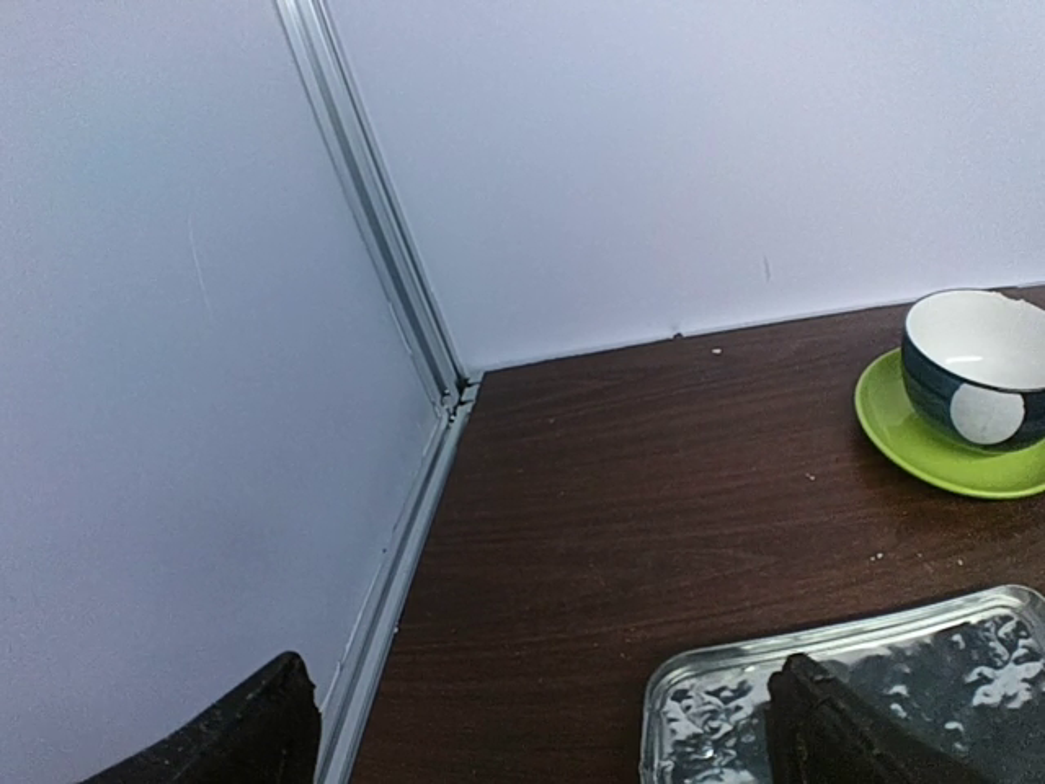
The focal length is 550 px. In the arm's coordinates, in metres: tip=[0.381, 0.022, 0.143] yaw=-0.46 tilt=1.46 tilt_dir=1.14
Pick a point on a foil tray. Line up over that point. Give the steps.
Foil tray: pixel (956, 668)
Where the gripper would land: below the image
Gap right in the image ≈ 0.145 m
Gap up in the image ≈ 0.034 m
Image right, in the arm's axes = (cos(yaw), sin(yaw)) = (cos(-0.46), sin(-0.46)) = (0.896, -0.444)
Image up, in the arm's axes = (-sin(yaw), cos(yaw)) = (0.444, 0.896)
Move = gap right · image right + gap up · image up = 0.145 · (0.896, -0.444) + 0.034 · (0.444, 0.896) = (0.145, -0.034) m
New position = tip + move = (0.381, 0.022) + (0.145, -0.034) = (0.526, -0.012) m
Length of the move = √(0.145² + (-0.034)²) = 0.149 m
Lined up already (within 0.02 m)? 0.149 ≥ 0.02, so no
